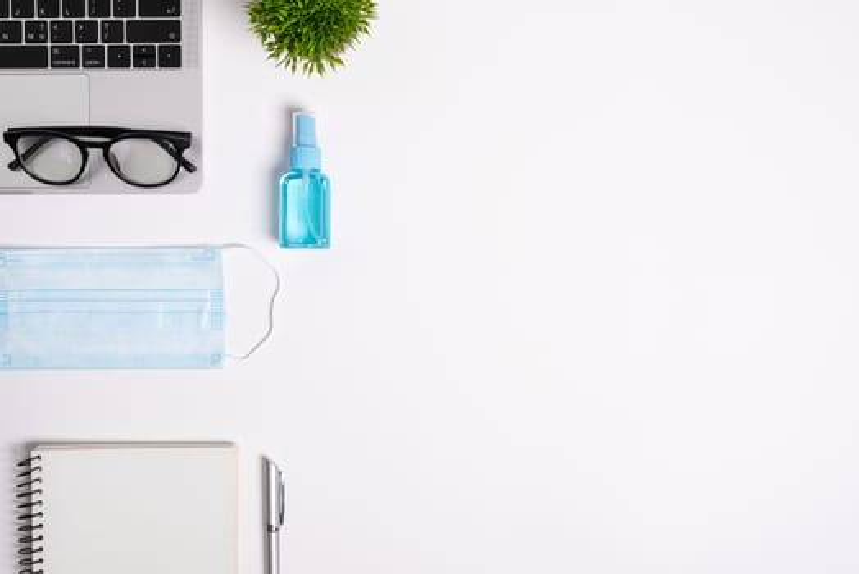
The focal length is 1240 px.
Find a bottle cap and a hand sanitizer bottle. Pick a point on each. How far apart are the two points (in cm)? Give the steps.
Bottle cap: at (304, 143), depth: about 95.4 cm
Hand sanitizer bottle: at (304, 191), depth: about 96.7 cm
Gap in the image plane: about 3.6 cm
Depth gap = 96.7 - 95.4 = 1.3 cm
Total distance = sqrt(gap in the image plane^2 + depth gap^2) = sqrt(3.6^2 + 1.3^2) = 3.8 cm
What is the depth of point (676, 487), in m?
1.004
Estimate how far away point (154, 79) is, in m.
0.942
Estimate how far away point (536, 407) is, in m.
0.995
